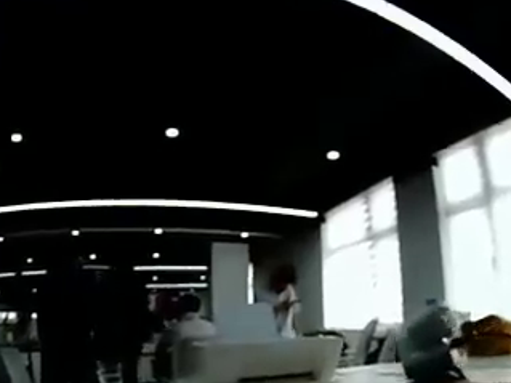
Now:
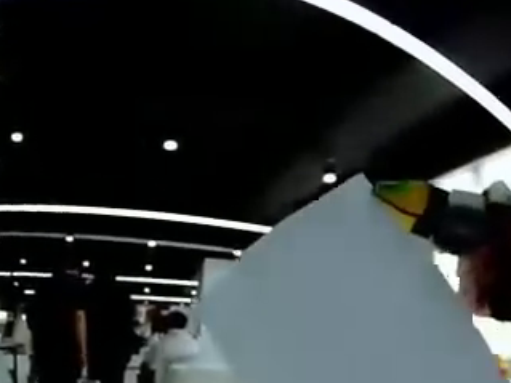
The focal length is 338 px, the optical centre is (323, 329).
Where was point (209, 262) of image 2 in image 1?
[216, 246]
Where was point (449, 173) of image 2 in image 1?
[452, 147]
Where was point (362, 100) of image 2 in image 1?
[362, 78]
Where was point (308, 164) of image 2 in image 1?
[311, 144]
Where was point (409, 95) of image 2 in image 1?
[409, 72]
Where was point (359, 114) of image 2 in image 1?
[360, 93]
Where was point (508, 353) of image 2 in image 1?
out of view
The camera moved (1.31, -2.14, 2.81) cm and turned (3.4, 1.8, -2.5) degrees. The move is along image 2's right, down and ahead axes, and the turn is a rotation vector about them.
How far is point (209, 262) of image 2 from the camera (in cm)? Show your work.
In image 1: (216, 246)
Lens distortion: too large to triangulate
Depth by eye ≈ 580.9 cm
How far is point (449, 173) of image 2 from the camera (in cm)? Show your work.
In image 1: (452, 147)
Lens distortion: too large to triangulate
Depth by eye ≈ 296.6 cm
